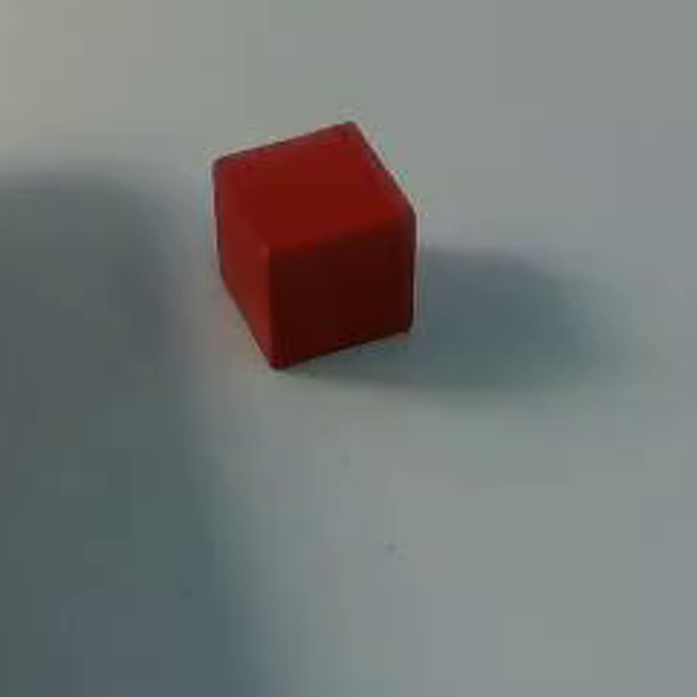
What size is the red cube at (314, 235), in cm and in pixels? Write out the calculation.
Physical span ≈ 6.6 cm
Edges: (289, 141), (344, 345)
Span in the image = √((344 − 289)² + (345 − 141)²) = 211 px
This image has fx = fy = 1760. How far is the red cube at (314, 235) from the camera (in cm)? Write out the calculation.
Depth = focal length × physical span / span in the image = 1760 × 6.6 / 211 = 55.1 cm
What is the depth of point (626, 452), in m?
0.526
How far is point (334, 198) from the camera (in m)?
0.535
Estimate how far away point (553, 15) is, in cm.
67.9
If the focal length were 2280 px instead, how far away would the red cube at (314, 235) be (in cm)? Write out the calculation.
Depth = focal length × physical span / span in the image = 2280 × 6.6 / 211 = 71.3 cm
